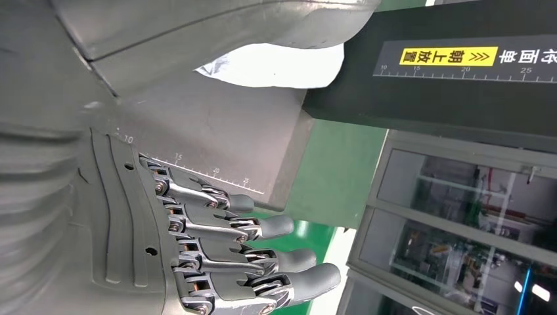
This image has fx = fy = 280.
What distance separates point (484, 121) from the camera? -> 26.6 centimetres
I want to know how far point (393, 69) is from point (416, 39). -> 4.3 centimetres
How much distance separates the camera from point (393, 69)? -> 33.5 centimetres
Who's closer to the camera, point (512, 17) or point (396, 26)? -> Point (512, 17)
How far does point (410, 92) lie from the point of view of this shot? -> 31.6 centimetres
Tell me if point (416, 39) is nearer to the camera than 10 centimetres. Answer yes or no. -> No
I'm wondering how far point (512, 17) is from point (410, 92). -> 11.3 centimetres
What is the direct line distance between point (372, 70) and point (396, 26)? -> 6.2 centimetres
